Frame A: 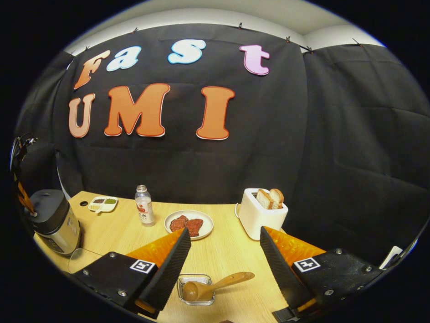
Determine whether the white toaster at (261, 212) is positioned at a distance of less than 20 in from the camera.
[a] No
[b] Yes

[b] Yes

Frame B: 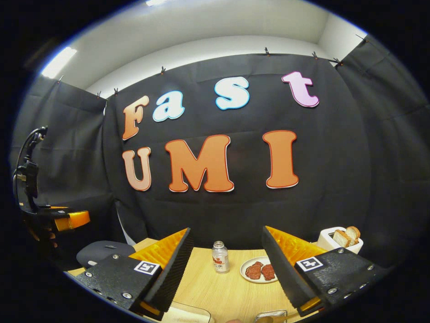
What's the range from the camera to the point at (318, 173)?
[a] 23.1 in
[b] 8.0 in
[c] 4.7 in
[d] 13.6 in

[a] 23.1 in

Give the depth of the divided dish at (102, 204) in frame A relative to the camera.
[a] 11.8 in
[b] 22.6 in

[b] 22.6 in

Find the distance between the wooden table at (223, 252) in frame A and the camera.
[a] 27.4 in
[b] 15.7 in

[b] 15.7 in

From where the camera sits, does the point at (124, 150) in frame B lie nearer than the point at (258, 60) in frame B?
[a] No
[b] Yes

[a] No

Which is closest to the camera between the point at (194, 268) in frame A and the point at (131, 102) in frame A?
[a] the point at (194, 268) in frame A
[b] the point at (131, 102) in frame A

[a] the point at (194, 268) in frame A

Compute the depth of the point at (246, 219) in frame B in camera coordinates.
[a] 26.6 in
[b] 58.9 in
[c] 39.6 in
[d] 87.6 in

[a] 26.6 in

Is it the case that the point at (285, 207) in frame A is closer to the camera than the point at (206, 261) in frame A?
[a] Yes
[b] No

[b] No

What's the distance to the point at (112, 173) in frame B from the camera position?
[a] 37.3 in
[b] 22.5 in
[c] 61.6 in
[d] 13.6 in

[a] 37.3 in

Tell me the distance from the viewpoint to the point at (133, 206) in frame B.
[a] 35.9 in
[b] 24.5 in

[a] 35.9 in

